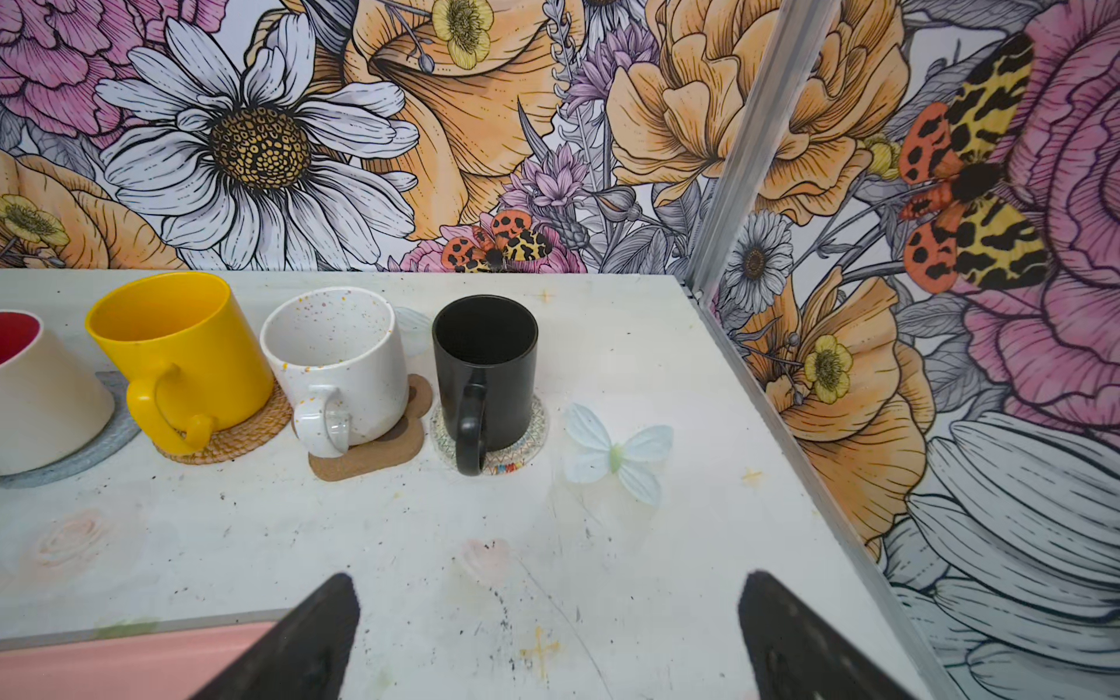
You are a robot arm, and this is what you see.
Prompt: Does the black cup at pixel (484, 329) stretch wider than 5 inches?
[A] No [B] Yes
Response: A

Prompt: How long is the speckled cup at pixel (332, 348) physically?
[A] 21.4 inches [B] 4.7 inches [C] 7.8 inches [D] 12.9 inches
Response: B

Prompt: What's the as-the-crow-flies distance from the paw-shaped coaster at pixel (394, 448) to the pale woven coaster at pixel (235, 441)?
[A] 2.4 inches [B] 5.1 inches [C] 1.1 inches
Response: B

